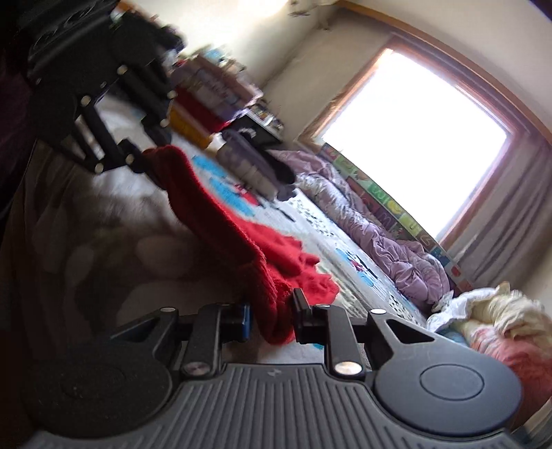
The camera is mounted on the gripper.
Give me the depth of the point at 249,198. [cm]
63.0 cm.

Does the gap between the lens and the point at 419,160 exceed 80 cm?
Yes.

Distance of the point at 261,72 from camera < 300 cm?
Yes.

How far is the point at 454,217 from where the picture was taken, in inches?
66.2 in.

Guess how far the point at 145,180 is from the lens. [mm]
335 mm.

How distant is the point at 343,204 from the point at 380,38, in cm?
186.7 cm.

